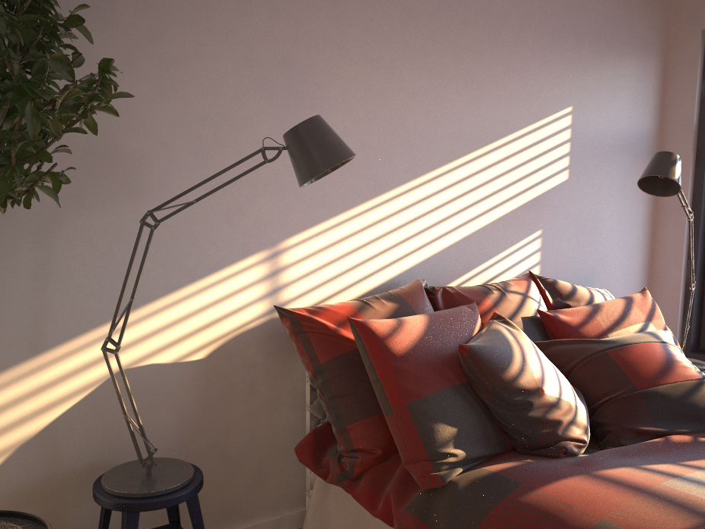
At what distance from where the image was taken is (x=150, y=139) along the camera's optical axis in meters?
2.30

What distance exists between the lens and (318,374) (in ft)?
7.95

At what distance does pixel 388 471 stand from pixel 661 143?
289cm

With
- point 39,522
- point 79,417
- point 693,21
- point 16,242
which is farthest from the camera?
point 693,21

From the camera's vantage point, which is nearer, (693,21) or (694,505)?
(694,505)

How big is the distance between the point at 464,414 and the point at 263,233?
1.01 meters

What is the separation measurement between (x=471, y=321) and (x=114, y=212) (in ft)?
4.51

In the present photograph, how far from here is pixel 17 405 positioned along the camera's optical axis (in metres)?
2.13

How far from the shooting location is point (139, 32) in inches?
88.8

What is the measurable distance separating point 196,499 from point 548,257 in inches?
89.2

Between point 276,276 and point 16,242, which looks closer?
point 16,242

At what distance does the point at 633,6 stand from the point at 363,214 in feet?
7.10

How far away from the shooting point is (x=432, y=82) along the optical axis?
9.82 ft

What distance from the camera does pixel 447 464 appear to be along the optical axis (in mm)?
2116

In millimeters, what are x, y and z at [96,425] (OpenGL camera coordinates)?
(-869, -547, -2271)

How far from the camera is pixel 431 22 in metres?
2.96

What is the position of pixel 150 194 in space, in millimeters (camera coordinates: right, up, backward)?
(-690, 238, -2318)

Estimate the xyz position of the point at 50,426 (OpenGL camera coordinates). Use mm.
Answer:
(-987, -529, -2187)

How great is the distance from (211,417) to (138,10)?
4.73 feet

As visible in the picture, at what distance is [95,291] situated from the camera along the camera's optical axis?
2.24 meters

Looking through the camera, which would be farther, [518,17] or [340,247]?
[518,17]

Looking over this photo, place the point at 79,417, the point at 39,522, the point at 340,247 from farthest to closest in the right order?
1. the point at 340,247
2. the point at 79,417
3. the point at 39,522

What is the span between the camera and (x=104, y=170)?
7.31 ft
